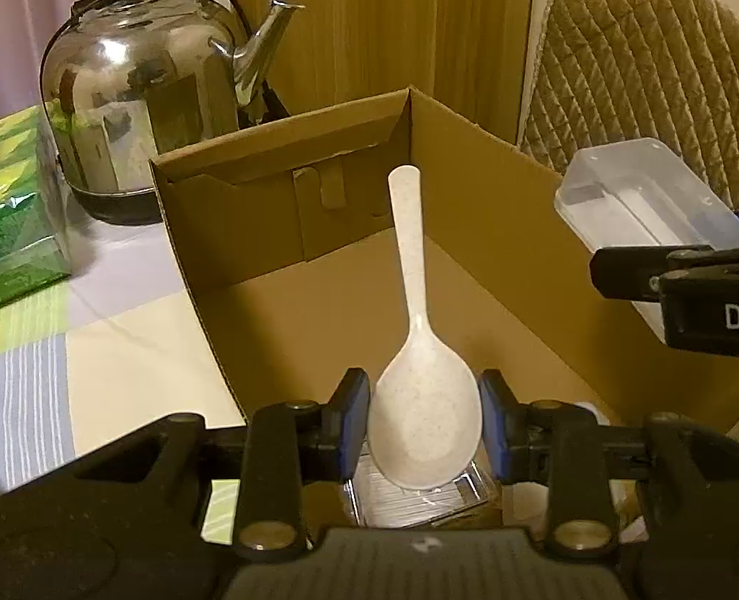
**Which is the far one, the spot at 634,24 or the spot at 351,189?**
The spot at 634,24

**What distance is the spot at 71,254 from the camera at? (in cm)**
46.7 centimeters

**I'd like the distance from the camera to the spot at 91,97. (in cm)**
43.1 centimeters

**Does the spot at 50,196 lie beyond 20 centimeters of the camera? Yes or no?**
Yes

